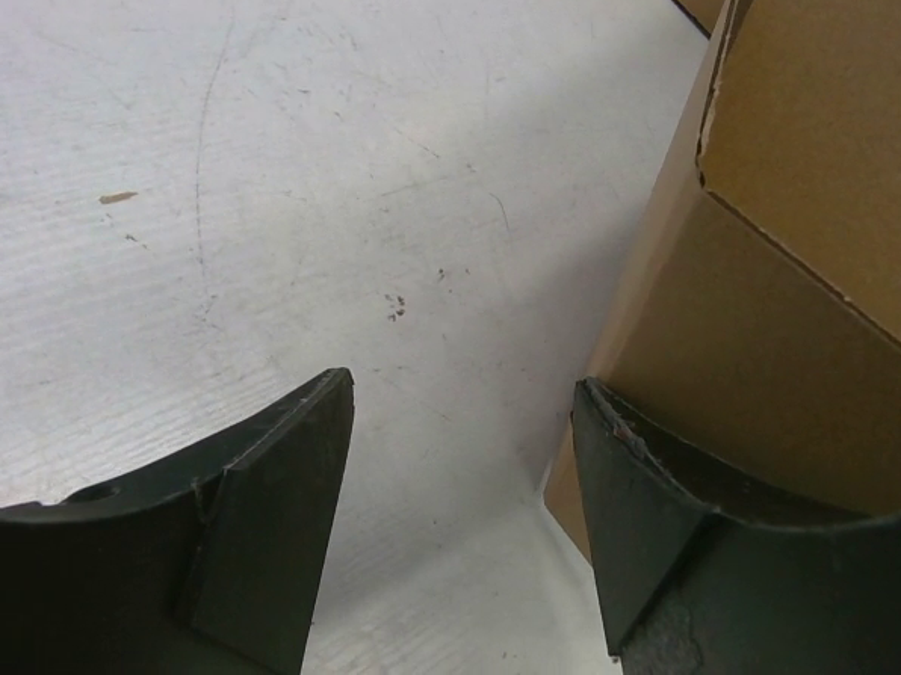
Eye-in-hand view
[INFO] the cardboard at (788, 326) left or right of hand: Right.
